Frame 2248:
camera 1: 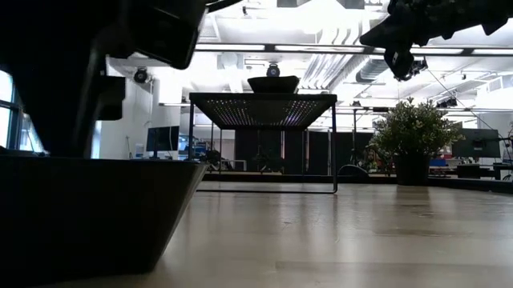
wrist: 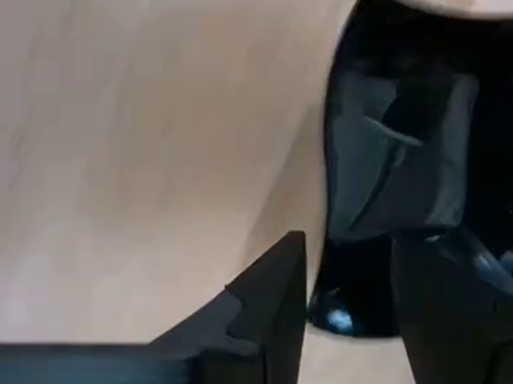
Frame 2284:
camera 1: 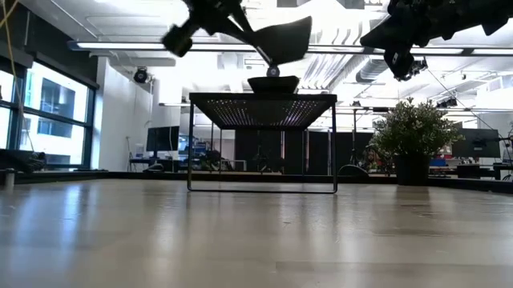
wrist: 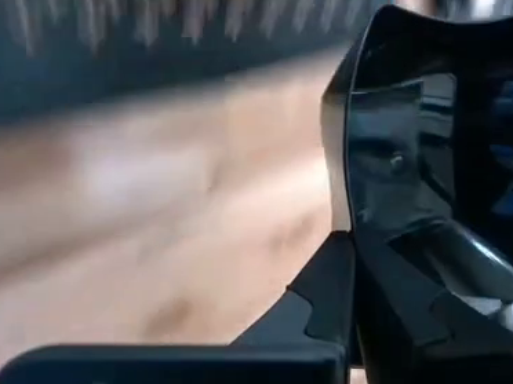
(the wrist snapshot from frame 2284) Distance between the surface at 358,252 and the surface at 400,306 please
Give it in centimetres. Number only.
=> 2.3
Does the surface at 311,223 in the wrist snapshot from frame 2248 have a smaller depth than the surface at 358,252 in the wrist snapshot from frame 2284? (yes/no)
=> No
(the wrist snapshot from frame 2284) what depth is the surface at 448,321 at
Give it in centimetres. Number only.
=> 6.2
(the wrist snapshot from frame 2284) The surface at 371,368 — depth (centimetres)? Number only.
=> 8.2
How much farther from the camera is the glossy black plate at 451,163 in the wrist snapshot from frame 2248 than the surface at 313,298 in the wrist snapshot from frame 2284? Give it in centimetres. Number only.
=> 5.7
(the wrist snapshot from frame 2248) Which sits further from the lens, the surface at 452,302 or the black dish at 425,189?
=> black dish at 425,189
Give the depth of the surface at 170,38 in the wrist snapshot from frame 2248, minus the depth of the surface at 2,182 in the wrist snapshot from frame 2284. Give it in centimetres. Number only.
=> -10.4
